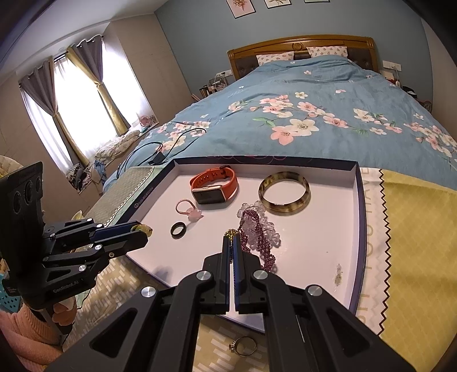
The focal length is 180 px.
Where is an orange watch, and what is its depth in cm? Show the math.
Location: (213, 194)
Edges: (191, 191), (237, 180)
Size in pixels = sqrt((237 - 191)^2 + (191 - 180)^2) = 47 px
Real size: about 6.2 cm
Distance from the camera = focal length * real size / size in pixels = 180 * 6.2 / 47 = 23.7 cm
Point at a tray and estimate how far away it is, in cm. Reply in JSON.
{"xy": [324, 237], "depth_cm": 15.0}
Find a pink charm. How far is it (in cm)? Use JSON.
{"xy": [194, 215], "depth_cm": 22.1}
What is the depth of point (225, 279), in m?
0.079
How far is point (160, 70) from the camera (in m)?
1.957
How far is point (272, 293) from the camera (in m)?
0.066
